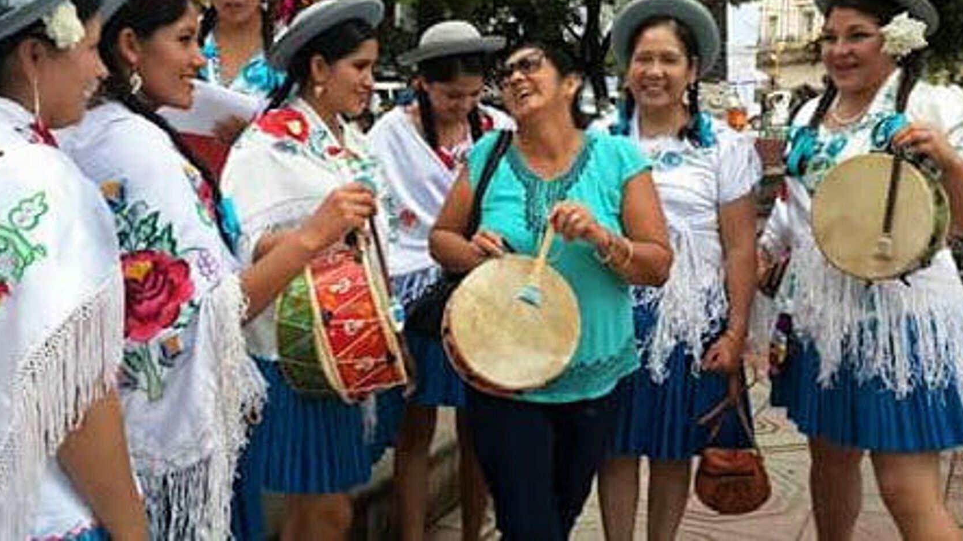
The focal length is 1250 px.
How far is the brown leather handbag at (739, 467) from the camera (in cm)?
380.3
